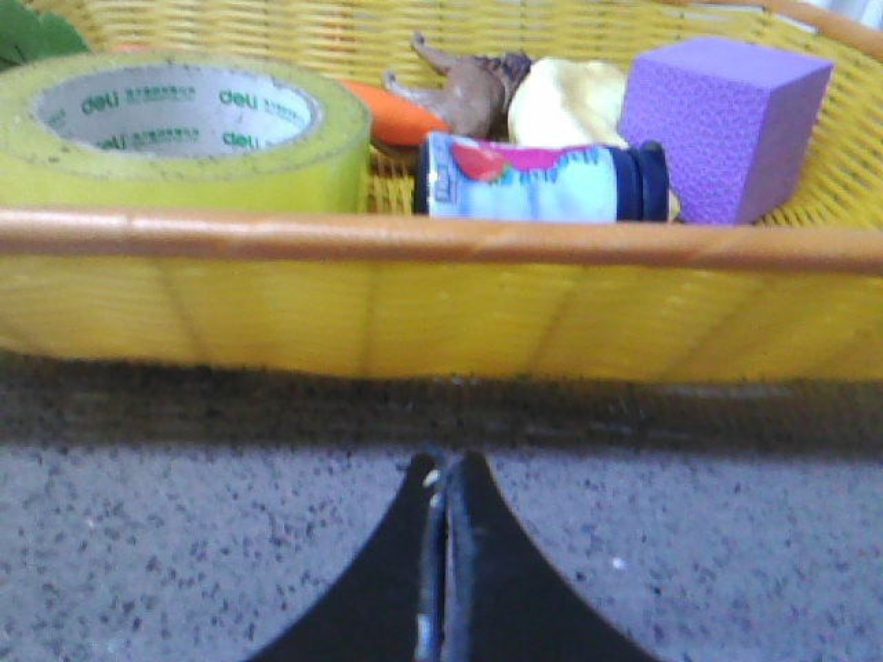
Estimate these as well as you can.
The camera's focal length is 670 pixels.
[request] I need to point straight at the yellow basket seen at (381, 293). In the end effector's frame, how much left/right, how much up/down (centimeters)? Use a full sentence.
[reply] The sideways and vertical offset from the gripper's axis to the yellow basket seen at (381, 293) is 1.5 centimeters left and 2.2 centimeters up.
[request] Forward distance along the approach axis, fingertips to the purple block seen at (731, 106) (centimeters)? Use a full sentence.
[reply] Measured along the approach axis, the fingertips are short of the purple block seen at (731, 106) by 16.8 centimeters.
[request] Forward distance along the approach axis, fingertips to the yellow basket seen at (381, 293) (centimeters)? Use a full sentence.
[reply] Measured along the approach axis, the fingertips are short of the yellow basket seen at (381, 293) by 4.7 centimeters.
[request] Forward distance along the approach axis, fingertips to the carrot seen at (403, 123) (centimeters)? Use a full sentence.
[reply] Measured along the approach axis, the fingertips are short of the carrot seen at (403, 123) by 20.1 centimeters.
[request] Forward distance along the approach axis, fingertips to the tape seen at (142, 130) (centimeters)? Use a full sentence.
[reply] Measured along the approach axis, the fingertips are short of the tape seen at (142, 130) by 15.2 centimeters.
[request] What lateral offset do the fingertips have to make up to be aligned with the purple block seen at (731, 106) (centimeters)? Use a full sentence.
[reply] In the left-right direction, the purple block seen at (731, 106) is displaced from the claw by 10.9 centimeters right.
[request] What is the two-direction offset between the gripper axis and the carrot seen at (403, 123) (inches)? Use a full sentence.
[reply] In the tool frame, pointing the fingers straight at the carrot seen at (403, 123) calls for a shift of 0.6 inches left and 1.8 inches up.
